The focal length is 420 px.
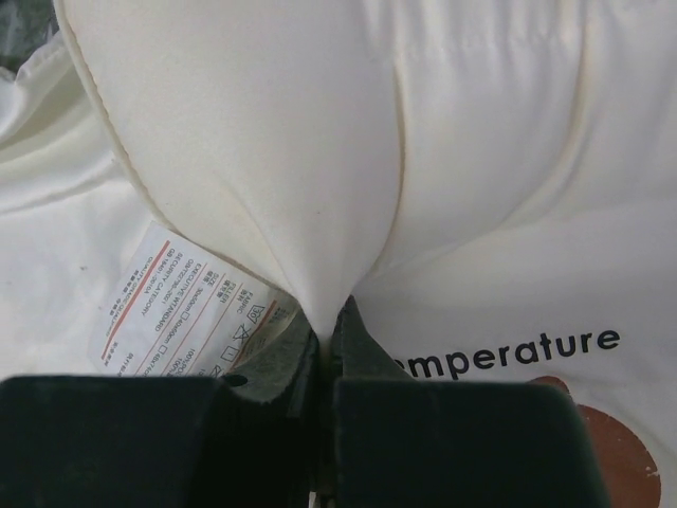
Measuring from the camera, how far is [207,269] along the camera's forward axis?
0.434 feet

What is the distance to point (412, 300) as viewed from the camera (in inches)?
6.80

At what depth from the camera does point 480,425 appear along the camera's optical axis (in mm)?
31

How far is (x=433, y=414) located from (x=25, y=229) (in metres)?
0.426

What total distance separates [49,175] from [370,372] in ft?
1.200

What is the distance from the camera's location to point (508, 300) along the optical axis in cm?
16.8

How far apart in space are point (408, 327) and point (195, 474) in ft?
0.483

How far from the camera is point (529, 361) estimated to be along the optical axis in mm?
167

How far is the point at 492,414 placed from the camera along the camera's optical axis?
0.032m

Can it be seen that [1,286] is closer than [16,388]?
No

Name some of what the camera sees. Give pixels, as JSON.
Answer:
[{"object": "pillow", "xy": [317, 127]}]

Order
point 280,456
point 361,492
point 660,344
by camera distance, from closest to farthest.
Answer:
1. point 361,492
2. point 280,456
3. point 660,344

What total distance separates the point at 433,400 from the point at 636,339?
172 millimetres

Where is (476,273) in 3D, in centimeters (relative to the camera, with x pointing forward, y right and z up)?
(17.0, 5.3, -0.9)

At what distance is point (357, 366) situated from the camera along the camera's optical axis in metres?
0.082

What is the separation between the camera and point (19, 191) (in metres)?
0.349

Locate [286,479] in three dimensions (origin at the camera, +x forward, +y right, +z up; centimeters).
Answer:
(6.3, -0.9, -3.5)

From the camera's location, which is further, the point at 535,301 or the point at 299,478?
the point at 535,301
